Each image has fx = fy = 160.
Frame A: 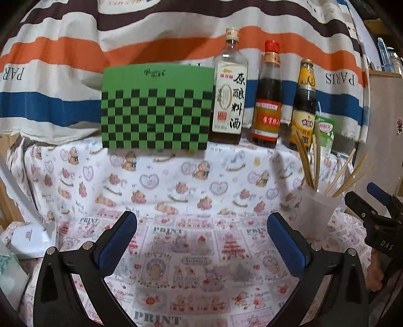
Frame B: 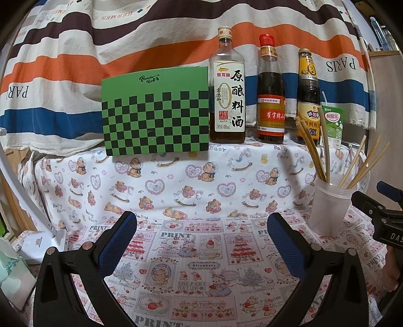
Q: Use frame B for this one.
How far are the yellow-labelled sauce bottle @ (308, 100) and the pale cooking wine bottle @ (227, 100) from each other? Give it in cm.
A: 19.3 cm
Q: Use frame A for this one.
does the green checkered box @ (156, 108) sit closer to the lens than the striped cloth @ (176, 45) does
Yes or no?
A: yes
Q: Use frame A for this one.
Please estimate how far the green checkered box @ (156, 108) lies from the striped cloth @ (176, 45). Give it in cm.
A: 18.8 cm
